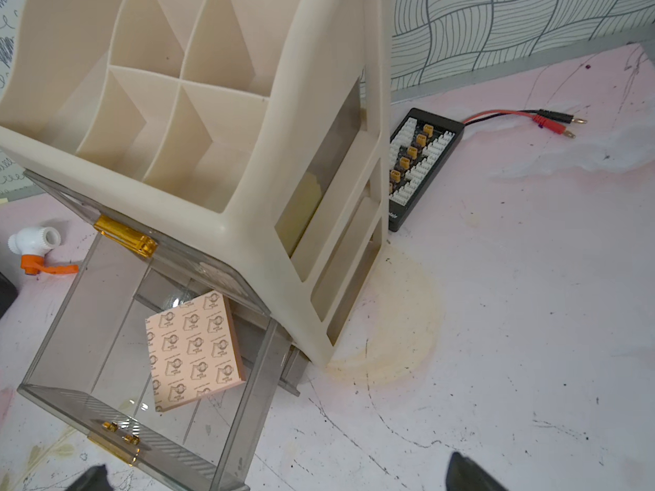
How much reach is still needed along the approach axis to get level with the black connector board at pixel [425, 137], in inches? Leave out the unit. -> 15
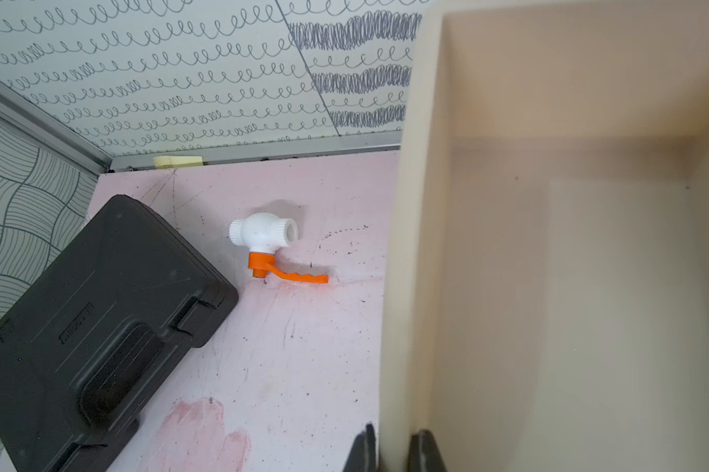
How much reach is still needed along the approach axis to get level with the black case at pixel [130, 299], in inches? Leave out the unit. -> 9
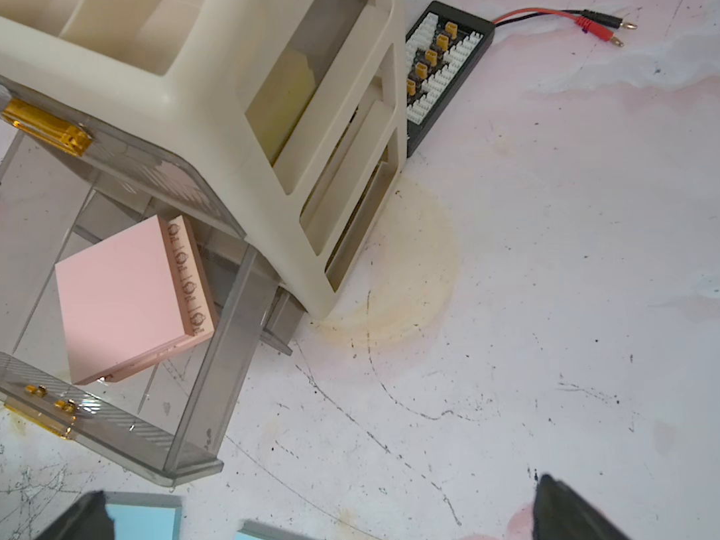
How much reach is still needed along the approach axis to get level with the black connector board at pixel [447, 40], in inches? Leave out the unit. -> 15
